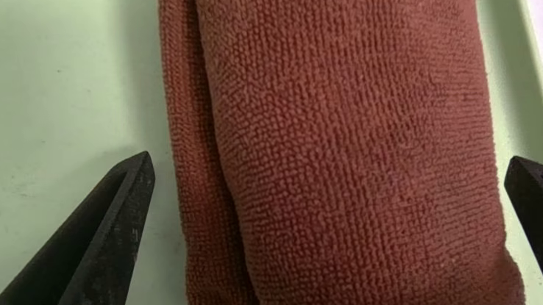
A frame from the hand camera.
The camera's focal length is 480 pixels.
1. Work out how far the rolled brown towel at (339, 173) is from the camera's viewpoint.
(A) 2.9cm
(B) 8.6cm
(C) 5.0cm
(B) 8.6cm
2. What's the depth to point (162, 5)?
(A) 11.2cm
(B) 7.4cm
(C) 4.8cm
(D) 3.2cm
(A) 11.2cm
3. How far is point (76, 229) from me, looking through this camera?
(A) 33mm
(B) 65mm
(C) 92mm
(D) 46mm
(C) 92mm
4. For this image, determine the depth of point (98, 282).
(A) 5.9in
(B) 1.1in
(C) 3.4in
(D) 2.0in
(C) 3.4in
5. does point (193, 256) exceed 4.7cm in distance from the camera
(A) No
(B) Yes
(B) Yes
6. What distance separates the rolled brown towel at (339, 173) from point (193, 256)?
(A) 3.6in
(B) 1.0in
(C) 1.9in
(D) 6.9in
(C) 1.9in
